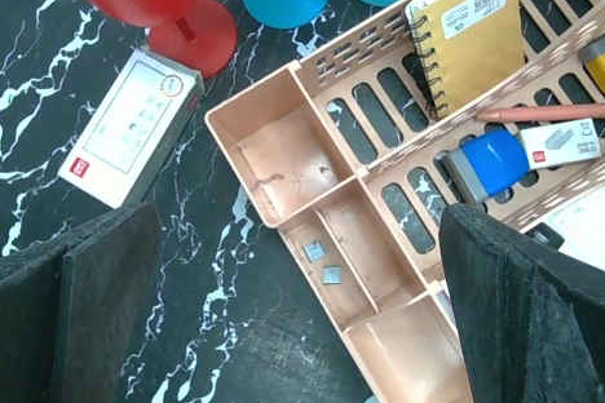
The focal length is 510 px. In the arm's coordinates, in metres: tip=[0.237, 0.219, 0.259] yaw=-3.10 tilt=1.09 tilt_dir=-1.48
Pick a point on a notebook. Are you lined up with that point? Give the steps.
Notebook: at (466, 27)
Going straight down, the gripper lands at: (332, 242)
Offset right in the picture: about 0.095 m
Offset up in the picture: about 0.141 m
Picture right, in the arm's axes = (cos(yaw), sin(yaw)) = (cos(-3.10), sin(-3.10)) = (-0.999, -0.042)
Picture up, in the arm's axes = (-sin(yaw), cos(yaw)) = (0.042, -0.999)
Move = offset right * picture right + offset up * picture up = 0.095 * (-0.999, -0.042) + 0.141 * (0.042, -0.999) = (-0.089, -0.145) m
New position = tip + move = (0.237, 0.219) + (-0.089, -0.145) = (0.148, 0.074) m
Distance to move = sqrt((-0.089)^2 + (-0.145)^2) = 0.170 m
Lined up (within 0.02 m)? 0.170 >= 0.02, so no
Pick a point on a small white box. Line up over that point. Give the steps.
Small white box: at (118, 156)
Going straight down, the gripper lands at: (332, 242)
Offset right in the picture: about -0.156 m
Offset up in the picture: about 0.063 m
Picture right, in the arm's axes = (cos(yaw), sin(yaw)) = (cos(-3.10), sin(-3.10)) = (-0.999, -0.042)
Picture up, in the arm's axes = (-sin(yaw), cos(yaw)) = (0.042, -0.999)
Move = offset right * picture right + offset up * picture up = -0.156 * (-0.999, -0.042) + 0.063 * (0.042, -0.999) = (0.158, -0.056) m
New position = tip + move = (0.237, 0.219) + (0.158, -0.056) = (0.395, 0.163) m
Distance to move = sqrt(0.158^2 + (-0.056)^2) = 0.168 m
Already lined up (within 0.02 m)? 0.168 >= 0.02, so no
